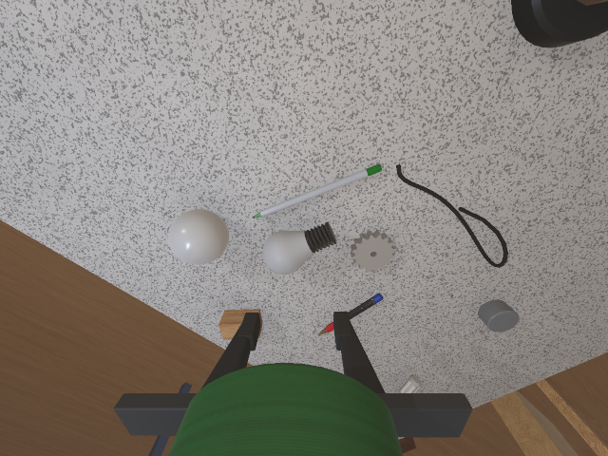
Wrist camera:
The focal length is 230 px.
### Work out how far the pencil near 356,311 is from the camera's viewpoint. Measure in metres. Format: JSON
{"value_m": 0.302}

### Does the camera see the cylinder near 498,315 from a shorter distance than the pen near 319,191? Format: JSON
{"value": false}

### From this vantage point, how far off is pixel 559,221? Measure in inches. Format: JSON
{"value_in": 9.8}

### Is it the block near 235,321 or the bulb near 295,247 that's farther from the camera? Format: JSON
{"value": "block"}

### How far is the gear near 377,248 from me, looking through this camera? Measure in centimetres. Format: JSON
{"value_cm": 25.5}

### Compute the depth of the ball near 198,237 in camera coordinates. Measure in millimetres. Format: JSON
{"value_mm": 207}

